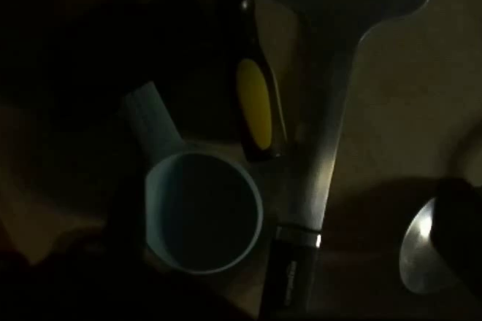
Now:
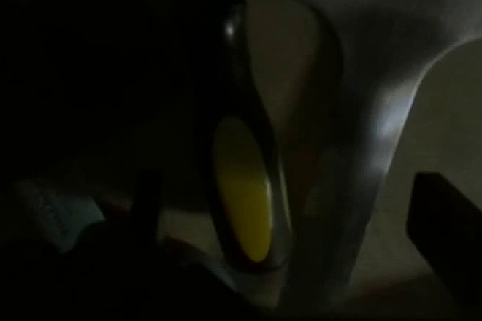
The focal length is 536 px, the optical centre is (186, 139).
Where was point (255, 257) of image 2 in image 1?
[262, 146]
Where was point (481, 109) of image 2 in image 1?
[399, 63]
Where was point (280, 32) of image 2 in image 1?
[276, 23]
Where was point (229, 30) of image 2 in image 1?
[244, 5]
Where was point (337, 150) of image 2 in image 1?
[315, 93]
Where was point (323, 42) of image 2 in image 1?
[301, 27]
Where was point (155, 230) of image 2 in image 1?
on the gripper
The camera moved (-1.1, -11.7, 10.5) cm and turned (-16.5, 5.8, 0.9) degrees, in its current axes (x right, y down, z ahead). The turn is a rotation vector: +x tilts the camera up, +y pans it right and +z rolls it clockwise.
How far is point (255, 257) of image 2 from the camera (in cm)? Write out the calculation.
Match in image 1: (262, 146)
Lens distortion: small
With the camera's turn undone = (262, 146) rotated by (16.5, -5.8, -0.9) degrees = (208, -12)
Parallax in y = -12 - 257 = -269 px
Pixels from centre = -12 - 139 = -151 px
Depth = (focal length * move down - pixels from centre * move ahead) / parallax = (536 * (-11.7) - (-151) * 10.5) / (-269) = (-6271.2 - (-1585.5)) / (-269) = -4685.7 / (-269) = 17.4 cm
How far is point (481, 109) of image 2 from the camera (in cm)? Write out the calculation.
Match in image 1: (399, 63)
Lens distortion: small
With the camera's turn undone = (399, 63) rotated by (16.5, -5.8, -0.9) degrees = (351, -103)
Parallax in y = -103 - 109 = -212 px
Pixels from centre = -103 - 139 = -242 px
Depth = (focal length * move down - pixels from centre * move ahead) / parallax = (536 * (-11.7) - (-242) * 10.5) / (-212) = (-6271.2 - (-2541)) / (-212) = -3730.2 / (-212) = 17.6 cm
